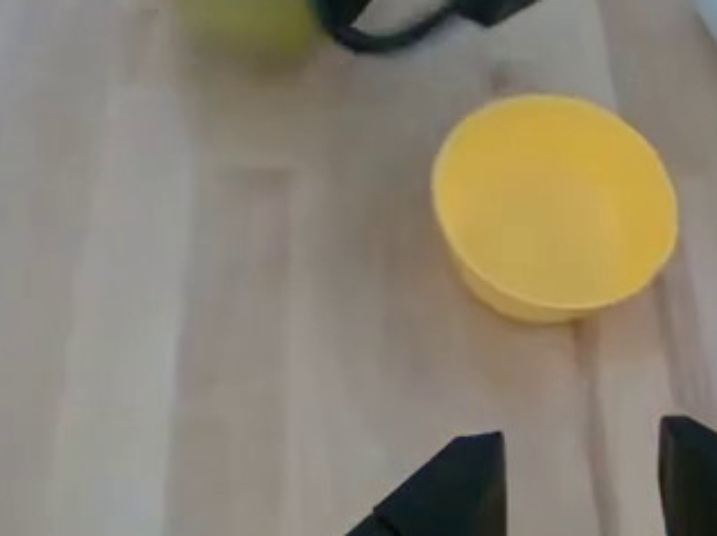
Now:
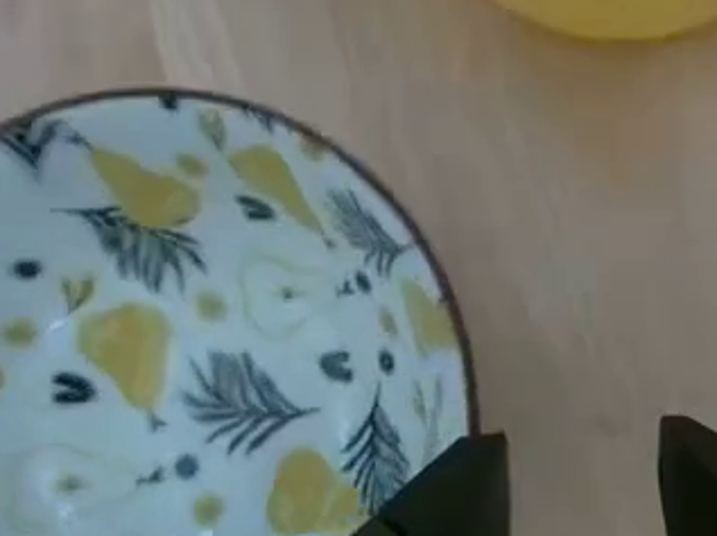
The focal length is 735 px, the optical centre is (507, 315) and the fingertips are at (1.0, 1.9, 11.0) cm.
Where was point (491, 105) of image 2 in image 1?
[450, 337]
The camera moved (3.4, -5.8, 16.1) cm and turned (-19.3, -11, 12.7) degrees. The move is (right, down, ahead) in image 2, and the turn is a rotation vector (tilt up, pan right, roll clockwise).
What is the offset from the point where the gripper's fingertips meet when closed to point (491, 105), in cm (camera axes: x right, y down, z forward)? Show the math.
In image 1: (450, 337)
Lens distortion: small
With the camera's turn undone = (450, 337) rotated by (19.3, 11, -12.7) degrees = (570, 80)
Parallax in x = 570 - 491 = 79 px
Pixels from centre = 570 - 507 = 63 px
Depth = (focal length * move right - pixels from centre * move ahead) / parallax = (735 * 3.4 - 63 * 16.1) / 79 = (2499 - 1014.3) / 79 = 1484.7 / 79 = 18.8 cm
Right of the camera = (x - centre x) * depth / focal length = (491 - 507) * 18.8 / 735 = -0.4 cm
Down from the camera = (y - centre y) * depth / focal length = (105 - 315) * 18.8 / 735 = -5.4 cm
From the fingertips = (right, down, depth) - fingertips = (-0.4, -5.4, 18.8) - (1.0, 1.9, 11.0) = (-1.4, -7.3, 7.8) cm
Between the fingers? no
